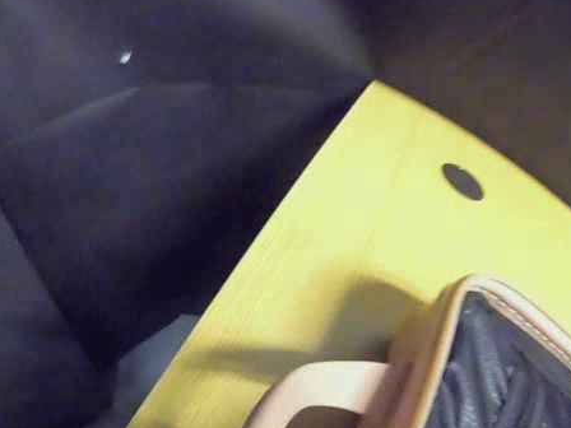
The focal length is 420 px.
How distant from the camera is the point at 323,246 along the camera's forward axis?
0.286 m

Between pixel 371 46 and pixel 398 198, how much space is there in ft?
0.738

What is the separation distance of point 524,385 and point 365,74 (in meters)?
0.405

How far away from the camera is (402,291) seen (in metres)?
0.281

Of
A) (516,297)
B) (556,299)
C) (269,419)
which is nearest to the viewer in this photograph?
(269,419)

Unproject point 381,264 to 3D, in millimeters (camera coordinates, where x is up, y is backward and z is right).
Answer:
(-39, -291, 71)

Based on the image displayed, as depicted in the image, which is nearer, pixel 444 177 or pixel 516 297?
pixel 516 297

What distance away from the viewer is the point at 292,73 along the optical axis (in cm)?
42.7

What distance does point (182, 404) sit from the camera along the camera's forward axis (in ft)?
0.605

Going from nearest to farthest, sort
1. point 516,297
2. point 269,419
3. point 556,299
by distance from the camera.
point 269,419
point 516,297
point 556,299

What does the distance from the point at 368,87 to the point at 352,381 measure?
1.352 ft

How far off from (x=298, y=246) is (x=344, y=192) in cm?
7.7

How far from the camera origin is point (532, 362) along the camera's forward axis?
0.228m

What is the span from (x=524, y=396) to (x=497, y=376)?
0.102 ft

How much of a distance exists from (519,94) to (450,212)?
0.633 feet

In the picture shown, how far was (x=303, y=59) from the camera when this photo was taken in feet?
1.374

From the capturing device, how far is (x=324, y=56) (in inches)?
16.74

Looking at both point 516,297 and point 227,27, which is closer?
point 516,297

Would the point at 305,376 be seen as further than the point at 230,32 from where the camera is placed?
No

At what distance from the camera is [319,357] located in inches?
8.96

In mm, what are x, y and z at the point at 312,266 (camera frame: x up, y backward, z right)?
(-40, -272, 19)

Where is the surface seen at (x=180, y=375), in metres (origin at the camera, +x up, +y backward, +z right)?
(-0.096, -0.196, -0.056)

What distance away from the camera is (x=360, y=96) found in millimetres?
483
